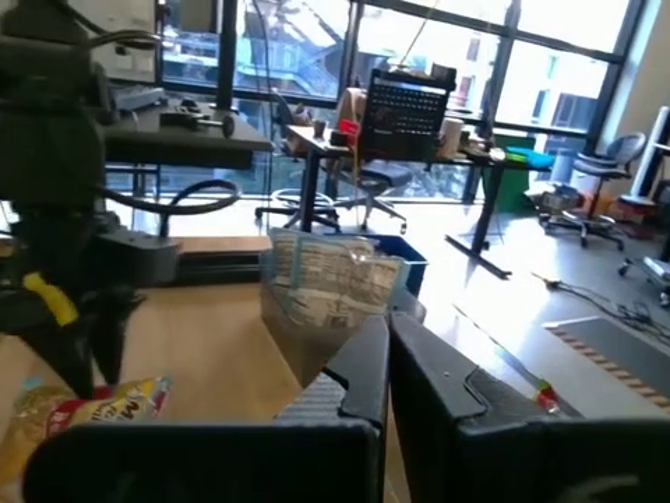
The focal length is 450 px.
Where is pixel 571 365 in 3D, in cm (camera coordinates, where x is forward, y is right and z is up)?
(216.9, 115.9, -55.7)

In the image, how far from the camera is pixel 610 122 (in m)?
4.77

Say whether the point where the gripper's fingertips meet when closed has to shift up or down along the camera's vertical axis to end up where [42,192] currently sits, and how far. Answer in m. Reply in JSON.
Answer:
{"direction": "up", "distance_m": 0.055}

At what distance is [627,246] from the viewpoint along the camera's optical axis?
4036 millimetres

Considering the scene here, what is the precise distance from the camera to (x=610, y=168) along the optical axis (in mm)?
4249

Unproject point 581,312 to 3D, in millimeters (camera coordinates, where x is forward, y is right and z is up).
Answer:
(2759, 1535, -378)

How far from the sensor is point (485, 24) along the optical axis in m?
4.02

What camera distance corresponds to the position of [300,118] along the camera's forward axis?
9.782 ft

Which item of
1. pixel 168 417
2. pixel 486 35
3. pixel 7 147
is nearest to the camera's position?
pixel 7 147

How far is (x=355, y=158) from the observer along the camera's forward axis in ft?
7.63

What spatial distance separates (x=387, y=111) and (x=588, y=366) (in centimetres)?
161.1

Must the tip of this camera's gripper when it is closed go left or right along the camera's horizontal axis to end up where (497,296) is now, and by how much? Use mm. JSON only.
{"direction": "right", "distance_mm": 1001}

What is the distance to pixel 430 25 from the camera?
3828mm

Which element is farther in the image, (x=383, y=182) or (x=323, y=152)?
(x=383, y=182)

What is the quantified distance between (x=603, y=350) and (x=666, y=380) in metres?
0.30

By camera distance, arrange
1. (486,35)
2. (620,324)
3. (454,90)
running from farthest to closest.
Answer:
(486,35) → (620,324) → (454,90)

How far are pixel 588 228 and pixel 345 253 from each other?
4.45 m

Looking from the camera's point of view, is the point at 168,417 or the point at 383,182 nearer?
the point at 168,417

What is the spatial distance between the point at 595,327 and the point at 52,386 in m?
2.82

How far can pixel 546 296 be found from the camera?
2891 mm

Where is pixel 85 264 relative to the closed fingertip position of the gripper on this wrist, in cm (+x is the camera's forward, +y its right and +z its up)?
(22.8, -19.7, 0.9)

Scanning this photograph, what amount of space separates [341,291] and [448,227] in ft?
11.63

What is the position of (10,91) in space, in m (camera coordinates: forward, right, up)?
(0.323, -0.229, 0.113)

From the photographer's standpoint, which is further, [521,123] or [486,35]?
[521,123]

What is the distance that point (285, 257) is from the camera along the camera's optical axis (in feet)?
1.77

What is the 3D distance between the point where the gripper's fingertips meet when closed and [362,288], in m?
0.41

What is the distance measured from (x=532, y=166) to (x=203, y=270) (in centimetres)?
262.3
